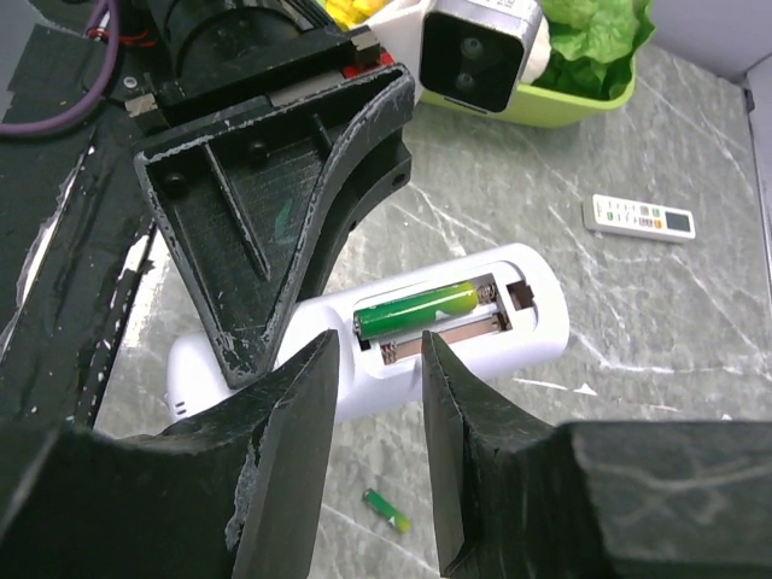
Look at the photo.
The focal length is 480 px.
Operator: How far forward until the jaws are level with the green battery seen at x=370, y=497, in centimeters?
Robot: 2.9 centimeters along the approach axis.
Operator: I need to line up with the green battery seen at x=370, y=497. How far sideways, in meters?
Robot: Maybe 0.014 meters to the left.
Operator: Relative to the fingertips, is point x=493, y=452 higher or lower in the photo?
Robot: Point x=493, y=452 is lower in the photo.
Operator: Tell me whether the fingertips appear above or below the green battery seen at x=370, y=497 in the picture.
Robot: The fingertips appear above the green battery seen at x=370, y=497 in the picture.
